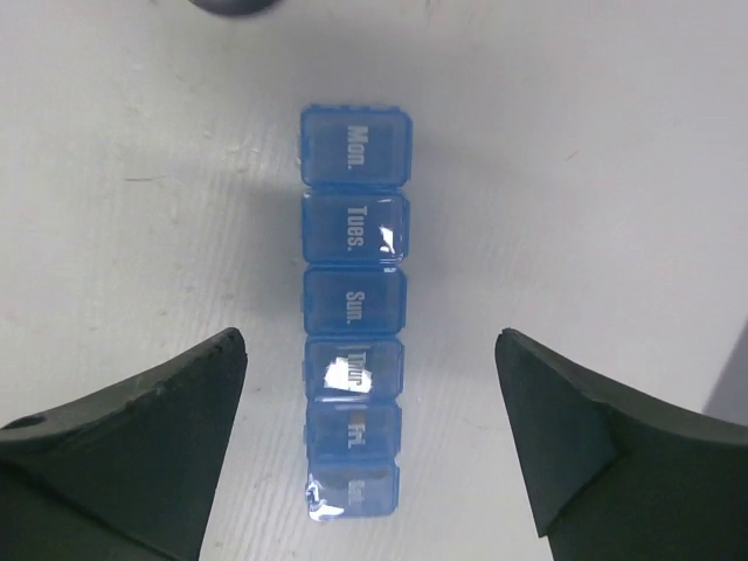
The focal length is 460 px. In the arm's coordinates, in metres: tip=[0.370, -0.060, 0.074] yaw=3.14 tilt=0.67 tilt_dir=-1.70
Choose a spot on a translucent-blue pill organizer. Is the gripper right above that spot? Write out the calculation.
Translucent-blue pill organizer: pixel (354, 310)
Going straight down, the gripper lands at: (364, 311)
Gap right in the image ≈ -0.004 m
Gap up in the image ≈ 0.001 m
Image right, in the arm's axes = (cos(yaw), sin(yaw)) = (cos(3.14), sin(3.14)) = (-1.000, 0.002)
Image up, in the arm's axes = (-sin(yaw), cos(yaw)) = (-0.002, -1.000)
Move = gap right × image right + gap up × image up = -0.004 × (-1.000, 0.002) + 0.001 × (-0.002, -1.000) = (0.004, -0.001) m
Goal = tip + move = (0.370, -0.060) + (0.004, -0.001) = (0.374, -0.061) m
Distance to move = √(0.004² + (-0.001)²) = 0.004 m
Lined up (within 0.02 m)? 0.004 < 0.02, so yes
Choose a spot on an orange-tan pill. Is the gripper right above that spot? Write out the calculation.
Orange-tan pill: pixel (358, 415)
Going straight down, the gripper lands at: (364, 311)
Gap right in the image ≈ -0.003 m
Gap up in the image ≈ -0.044 m
Image right, in the arm's axes = (cos(yaw), sin(yaw)) = (cos(3.14), sin(3.14)) = (-1.000, 0.002)
Image up, in the arm's axes = (-sin(yaw), cos(yaw)) = (-0.002, -1.000)
Move = gap right × image right + gap up × image up = -0.003 × (-1.000, 0.002) + (-0.044) × (-0.002, -1.000) = (0.003, 0.044) m
Goal = tip + move = (0.370, -0.060) + (0.003, 0.044) = (0.373, -0.016) m
Distance to move = √(0.003² + 0.044²) = 0.044 m
Lined up (within 0.02 m)? 0.044 ≥ 0.02, so no
